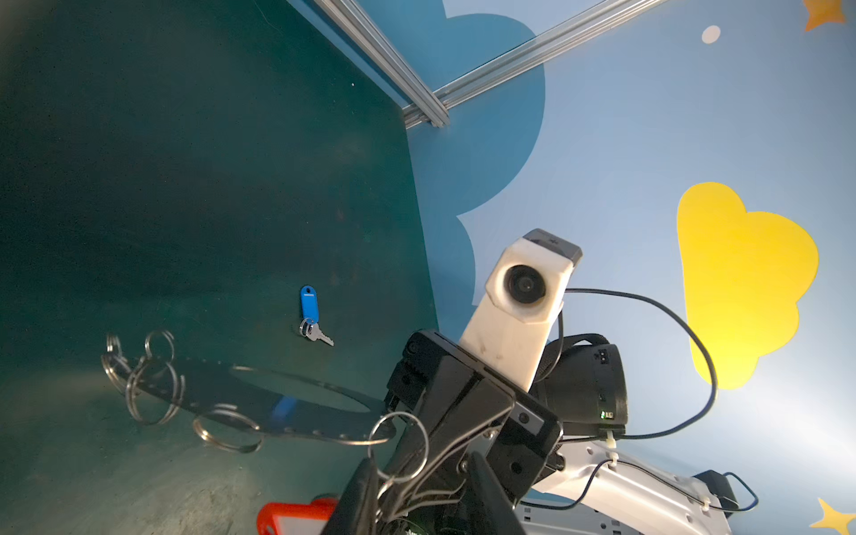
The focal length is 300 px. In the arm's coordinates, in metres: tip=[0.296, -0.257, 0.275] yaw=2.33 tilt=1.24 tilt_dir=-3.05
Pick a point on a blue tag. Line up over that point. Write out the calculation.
Blue tag: pixel (307, 292)
Going straight down, the gripper lands at: (95, 447)
Error right in the picture ≈ 0.152 m
Error up in the picture ≈ 0.160 m
Picture right, in the arm's axes = (cos(yaw), sin(yaw)) = (cos(2.33), sin(2.33)) = (-0.688, 0.725)
Picture up, in the arm's axes = (-sin(yaw), cos(yaw)) = (-0.725, -0.688)
Move = error right × picture right + error up × picture up = 0.152 × (-0.688, 0.725) + 0.160 × (-0.725, -0.688) = (-0.221, 0.000) m
New position = tip + move = (0.296, -0.257) + (-0.221, 0.000) = (0.075, -0.257) m
Length of the move = √((-0.221)² + 0.000²) = 0.221 m
Lined up already (within 0.02 m)? 0.221 ≥ 0.02, so no
